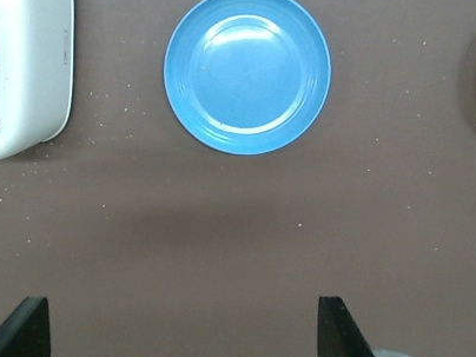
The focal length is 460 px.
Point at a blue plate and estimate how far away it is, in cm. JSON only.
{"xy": [248, 58], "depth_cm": 55.7}
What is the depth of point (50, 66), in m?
0.462
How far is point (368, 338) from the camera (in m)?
0.634
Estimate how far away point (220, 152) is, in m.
0.582
